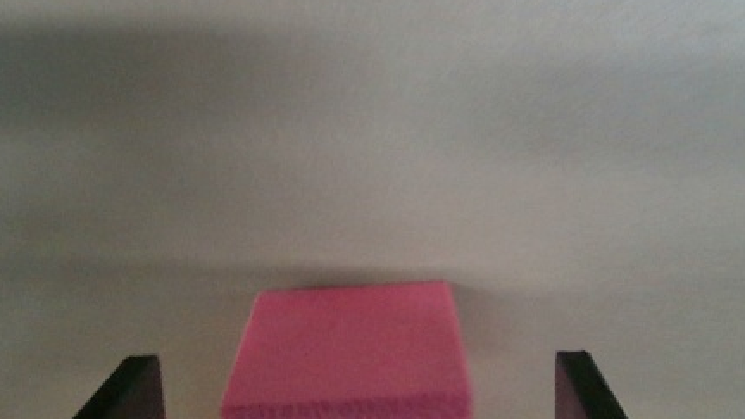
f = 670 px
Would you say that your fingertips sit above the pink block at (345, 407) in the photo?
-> yes
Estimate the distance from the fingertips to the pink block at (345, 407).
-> 0.013 m
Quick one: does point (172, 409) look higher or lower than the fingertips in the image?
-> lower
